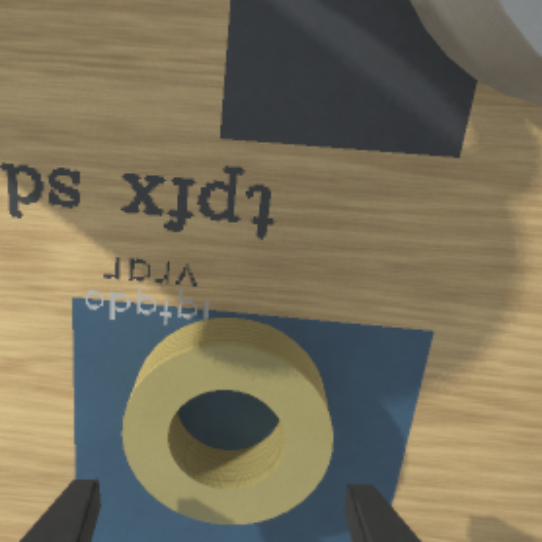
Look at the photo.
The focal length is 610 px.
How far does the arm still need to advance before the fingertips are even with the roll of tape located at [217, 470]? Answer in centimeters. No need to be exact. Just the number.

2

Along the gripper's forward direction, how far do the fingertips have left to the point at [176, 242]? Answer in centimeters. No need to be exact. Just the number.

4

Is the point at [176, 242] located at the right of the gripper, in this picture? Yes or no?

no

